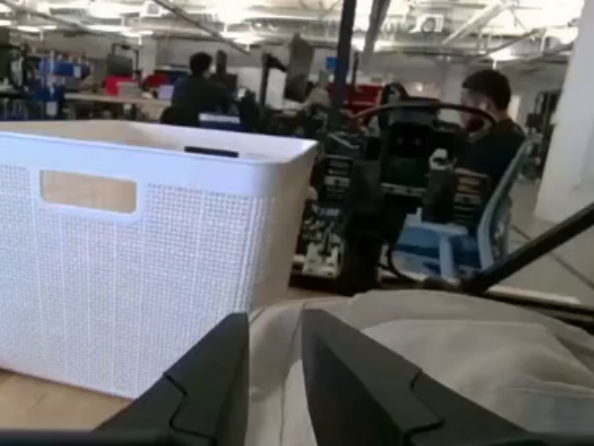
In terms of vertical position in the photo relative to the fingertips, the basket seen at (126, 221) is further up.
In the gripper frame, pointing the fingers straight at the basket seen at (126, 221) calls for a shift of 9.0 centimetres to the left and 6.2 centimetres down.
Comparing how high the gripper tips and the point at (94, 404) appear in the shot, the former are higher.
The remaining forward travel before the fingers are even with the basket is 27.6 centimetres.
